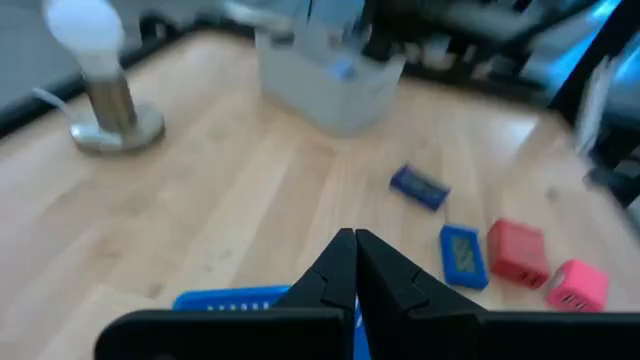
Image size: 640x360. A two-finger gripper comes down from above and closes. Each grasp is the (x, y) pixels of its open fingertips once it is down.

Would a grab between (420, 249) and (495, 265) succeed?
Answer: No

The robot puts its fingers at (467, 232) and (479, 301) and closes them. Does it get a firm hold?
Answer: Yes

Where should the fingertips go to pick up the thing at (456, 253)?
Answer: [[439, 225], [459, 296]]

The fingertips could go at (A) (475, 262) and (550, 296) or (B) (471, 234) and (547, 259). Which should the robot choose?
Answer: B

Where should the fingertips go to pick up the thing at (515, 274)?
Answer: [[471, 224], [550, 263]]

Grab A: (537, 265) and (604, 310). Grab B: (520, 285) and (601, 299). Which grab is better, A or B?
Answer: A

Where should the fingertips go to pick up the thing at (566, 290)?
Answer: [[552, 261], [578, 334]]

